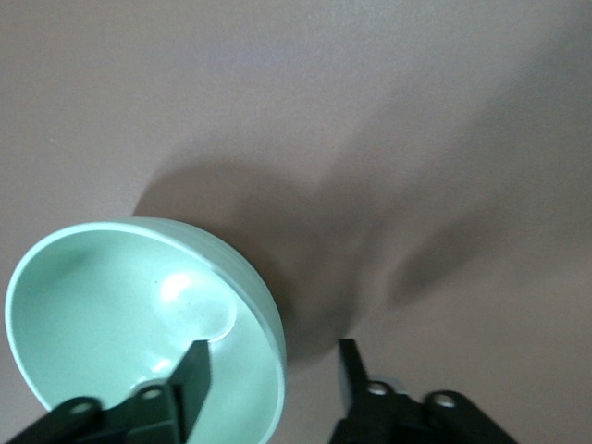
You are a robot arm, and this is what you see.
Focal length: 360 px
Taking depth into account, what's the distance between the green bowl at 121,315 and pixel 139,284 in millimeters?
approx. 19 millimetres
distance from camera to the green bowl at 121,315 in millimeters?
approx. 190 millimetres
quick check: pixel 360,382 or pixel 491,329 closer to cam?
pixel 360,382
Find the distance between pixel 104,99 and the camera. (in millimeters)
approx. 182 millimetres
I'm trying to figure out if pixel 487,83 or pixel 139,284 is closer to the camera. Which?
pixel 487,83
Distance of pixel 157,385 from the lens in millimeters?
approx. 117 millimetres
